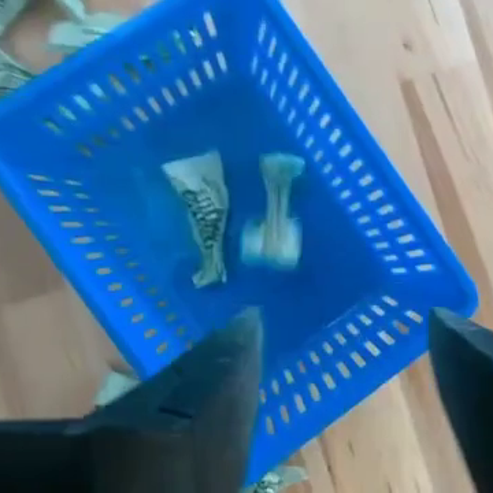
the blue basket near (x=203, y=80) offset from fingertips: Left 2.3 in, up 2.2 in and forward 4.4 in.
